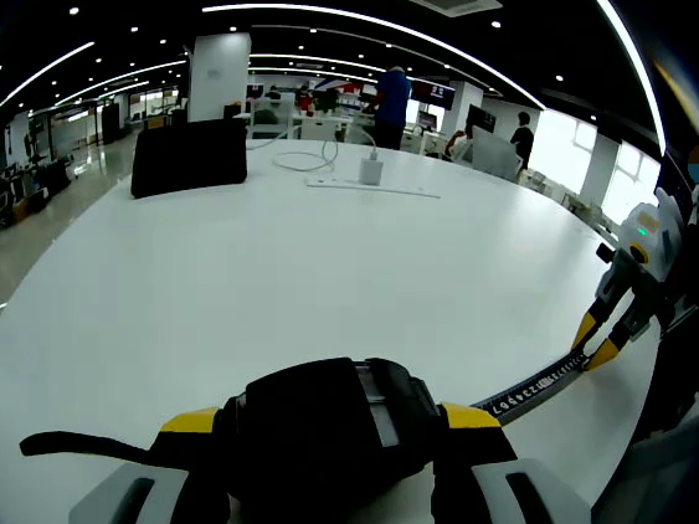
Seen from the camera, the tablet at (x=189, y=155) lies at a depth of 39.6 cm.
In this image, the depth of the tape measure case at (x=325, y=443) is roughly 5.3 cm.
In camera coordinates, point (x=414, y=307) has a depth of 23.6 cm.
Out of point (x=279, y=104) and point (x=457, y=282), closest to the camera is point (x=457, y=282).
